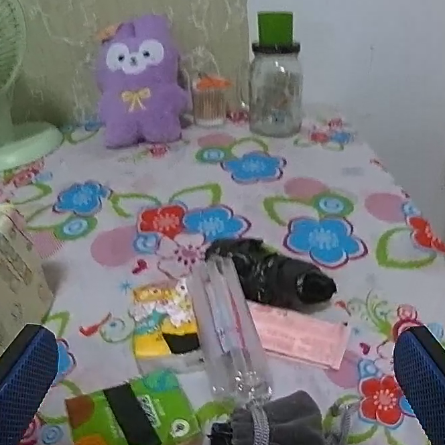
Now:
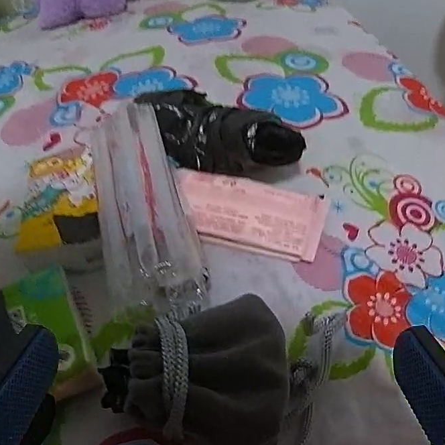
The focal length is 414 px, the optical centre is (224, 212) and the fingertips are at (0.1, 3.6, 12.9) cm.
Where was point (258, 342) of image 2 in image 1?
[307, 418]
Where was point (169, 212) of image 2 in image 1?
[251, 337]
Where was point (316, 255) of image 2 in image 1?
[341, 365]
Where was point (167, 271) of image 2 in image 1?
[253, 376]
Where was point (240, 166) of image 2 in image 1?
[290, 303]
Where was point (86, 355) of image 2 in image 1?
[197, 427]
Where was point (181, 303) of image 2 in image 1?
[259, 396]
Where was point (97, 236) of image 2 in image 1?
[197, 349]
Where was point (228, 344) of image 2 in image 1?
[289, 419]
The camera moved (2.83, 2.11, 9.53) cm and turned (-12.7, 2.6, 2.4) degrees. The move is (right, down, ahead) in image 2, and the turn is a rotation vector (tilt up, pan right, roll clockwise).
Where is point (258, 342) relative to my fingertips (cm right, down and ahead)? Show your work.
In image 1: (307, 418)
Lens distortion: too large to triangulate
Depth ≈ 12.8 cm
Right of the camera ≈ 1.1 cm
Down from the camera ≈ 4.2 cm
Offset = (right, down, depth) - fingertips = (1.1, 4.2, 12.8) - (0.1, 3.6, 12.9) = (1.0, 0.6, -0.1) cm
Would closing now pinch that exact spot? yes
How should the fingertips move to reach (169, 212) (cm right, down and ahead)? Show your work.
In image 1: (251, 337)
Lens distortion: small
With the camera's turn undone = (251, 337) rotated by (12.7, -2.6, -2.4) degrees = (235, 241)
Disparity in x = 235 - 169 = 66 px
Pixels from centre = 235 - 224 = 11 px
Depth = (focal length · move right - pixels from centre · move ahead) / disparity = (414 · 2.83 - 11 · 9.53) / 66 = (1171.62 - 104.83) / 66 = 1066.79 / 66 = 16.2 cm
Right of the camera = (x - centre x) · depth / focal length = (169 - 224) · 16.2 / 414 = -2.2 cm
Down from the camera = (y - centre y) · depth / focal length = (212 - 212) · 16.2 / 414 = 0.0 cm
Offset = (right, down, depth) - fingertips = (-2.2, 0.0, 16.2) - (0.1, 3.6, 12.9) = (-2.3, -3.6, 3.3) cm
Would closing now pinch that exact spot? no
